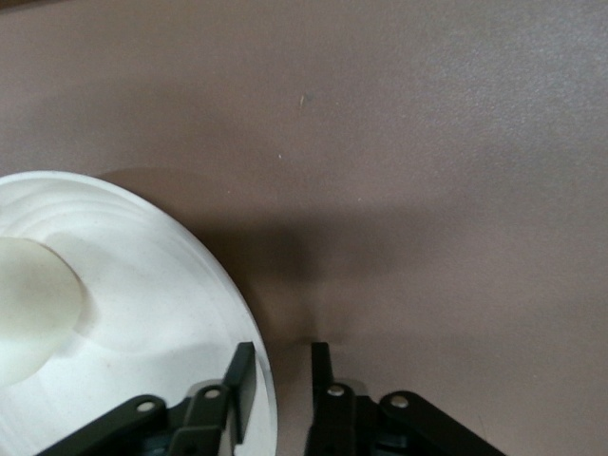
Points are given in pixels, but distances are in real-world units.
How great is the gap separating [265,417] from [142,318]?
0.07 metres

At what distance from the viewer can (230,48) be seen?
150 millimetres

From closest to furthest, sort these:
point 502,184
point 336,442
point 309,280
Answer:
point 336,442
point 502,184
point 309,280

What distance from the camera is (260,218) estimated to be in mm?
159

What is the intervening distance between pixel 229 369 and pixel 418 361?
0.08m

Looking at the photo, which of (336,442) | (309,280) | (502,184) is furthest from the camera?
(309,280)

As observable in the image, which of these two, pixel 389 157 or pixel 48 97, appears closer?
pixel 389 157

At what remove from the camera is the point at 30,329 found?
0.15 meters

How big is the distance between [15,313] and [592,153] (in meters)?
0.22

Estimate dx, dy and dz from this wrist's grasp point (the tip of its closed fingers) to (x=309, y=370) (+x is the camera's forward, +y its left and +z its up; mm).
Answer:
(1, -12, -3)

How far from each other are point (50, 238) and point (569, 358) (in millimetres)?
224

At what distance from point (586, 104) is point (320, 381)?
0.437 ft

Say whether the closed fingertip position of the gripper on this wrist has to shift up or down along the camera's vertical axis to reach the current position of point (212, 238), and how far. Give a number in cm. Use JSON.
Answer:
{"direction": "up", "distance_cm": 5.6}

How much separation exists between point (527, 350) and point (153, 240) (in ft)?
0.52

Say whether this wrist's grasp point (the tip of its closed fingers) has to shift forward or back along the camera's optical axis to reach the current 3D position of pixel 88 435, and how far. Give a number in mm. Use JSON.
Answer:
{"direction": "back", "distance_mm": 67}

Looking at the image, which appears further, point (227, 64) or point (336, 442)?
point (227, 64)

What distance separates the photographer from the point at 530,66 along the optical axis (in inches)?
5.07

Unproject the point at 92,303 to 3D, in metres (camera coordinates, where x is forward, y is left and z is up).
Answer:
(0.170, 0.100, -0.035)

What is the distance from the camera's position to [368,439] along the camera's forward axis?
10.5cm

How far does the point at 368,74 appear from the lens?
0.462 ft

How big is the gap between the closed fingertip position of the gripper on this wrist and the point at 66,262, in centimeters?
11.0

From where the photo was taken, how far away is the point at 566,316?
0.14 m

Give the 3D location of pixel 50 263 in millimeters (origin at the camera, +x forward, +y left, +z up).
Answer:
(163, 114, -15)

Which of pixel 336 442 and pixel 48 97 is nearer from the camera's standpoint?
pixel 336 442

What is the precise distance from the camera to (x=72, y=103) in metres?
0.17

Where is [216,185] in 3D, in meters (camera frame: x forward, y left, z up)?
(0.161, 0.040, 0.019)

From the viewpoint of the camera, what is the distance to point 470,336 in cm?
14.8
